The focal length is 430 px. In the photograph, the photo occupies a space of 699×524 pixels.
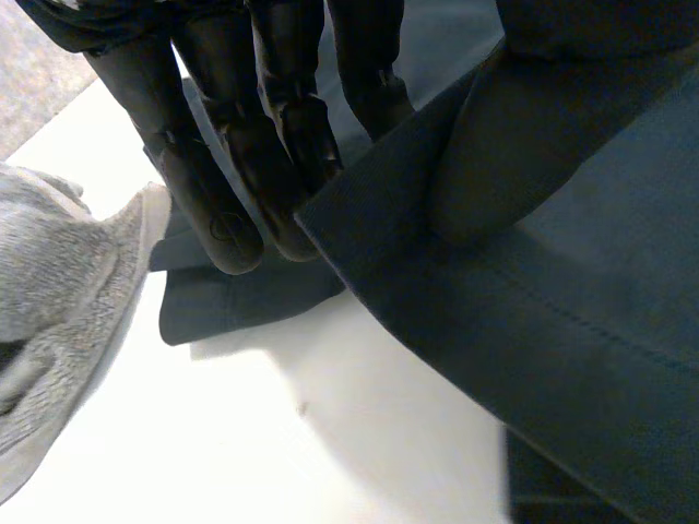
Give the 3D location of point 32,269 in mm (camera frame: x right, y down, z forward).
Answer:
(-159, 2, 213)

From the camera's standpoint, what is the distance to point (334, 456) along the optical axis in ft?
0.50

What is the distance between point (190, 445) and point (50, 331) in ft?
0.33

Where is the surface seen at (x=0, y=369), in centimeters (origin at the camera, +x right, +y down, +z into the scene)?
(-18.3, 5.4, 22.2)

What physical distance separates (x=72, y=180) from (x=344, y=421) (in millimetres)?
379

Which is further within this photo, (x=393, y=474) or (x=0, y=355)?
(x=0, y=355)

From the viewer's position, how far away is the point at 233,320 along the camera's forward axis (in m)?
0.20

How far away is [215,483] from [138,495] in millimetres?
39

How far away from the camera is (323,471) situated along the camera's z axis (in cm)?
15.2

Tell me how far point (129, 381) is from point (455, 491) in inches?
6.69

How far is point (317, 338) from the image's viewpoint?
0.606ft

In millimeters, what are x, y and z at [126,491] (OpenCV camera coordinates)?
(-95, 96, 181)

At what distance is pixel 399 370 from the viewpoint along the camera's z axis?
0.532 feet

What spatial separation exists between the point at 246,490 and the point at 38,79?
60.6 cm

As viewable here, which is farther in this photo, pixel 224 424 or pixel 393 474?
pixel 224 424

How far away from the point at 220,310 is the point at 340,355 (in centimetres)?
6.7

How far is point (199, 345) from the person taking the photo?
0.699 ft

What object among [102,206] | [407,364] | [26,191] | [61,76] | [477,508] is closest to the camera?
[477,508]

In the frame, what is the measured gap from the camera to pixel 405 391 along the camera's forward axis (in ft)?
0.52

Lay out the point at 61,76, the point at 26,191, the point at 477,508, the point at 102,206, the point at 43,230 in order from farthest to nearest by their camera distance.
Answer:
the point at 61,76
the point at 102,206
the point at 26,191
the point at 43,230
the point at 477,508

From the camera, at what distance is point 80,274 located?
0.753 feet

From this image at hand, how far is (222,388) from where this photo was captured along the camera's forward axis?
7.53 inches

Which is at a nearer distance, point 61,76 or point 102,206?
point 102,206
